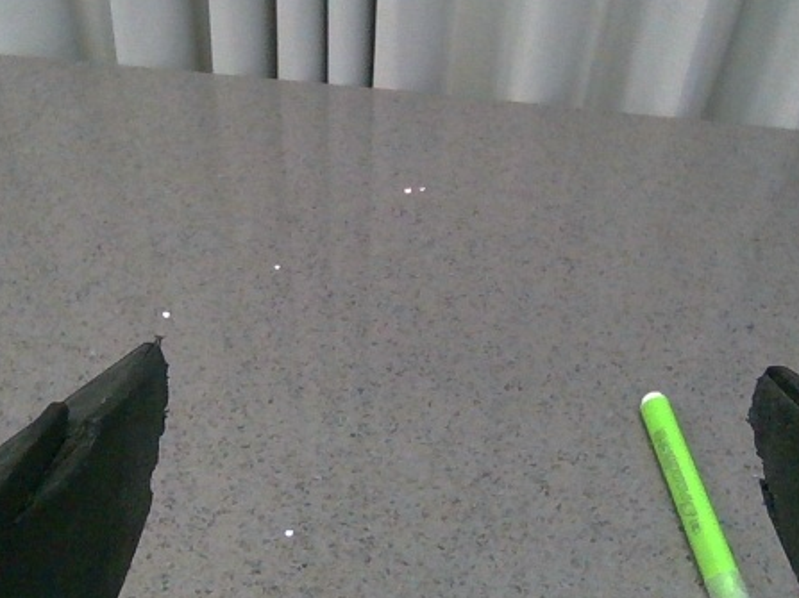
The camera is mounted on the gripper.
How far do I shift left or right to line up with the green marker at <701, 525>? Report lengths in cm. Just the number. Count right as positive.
12.8
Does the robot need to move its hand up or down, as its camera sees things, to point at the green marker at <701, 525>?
down
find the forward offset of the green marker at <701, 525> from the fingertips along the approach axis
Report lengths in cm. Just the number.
12.3
